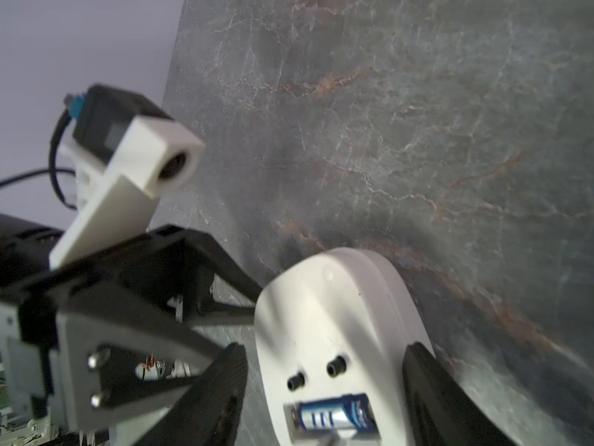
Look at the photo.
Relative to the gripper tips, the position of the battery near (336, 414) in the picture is lower.
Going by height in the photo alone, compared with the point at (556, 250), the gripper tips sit lower.
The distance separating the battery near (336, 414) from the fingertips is 3.4 cm.
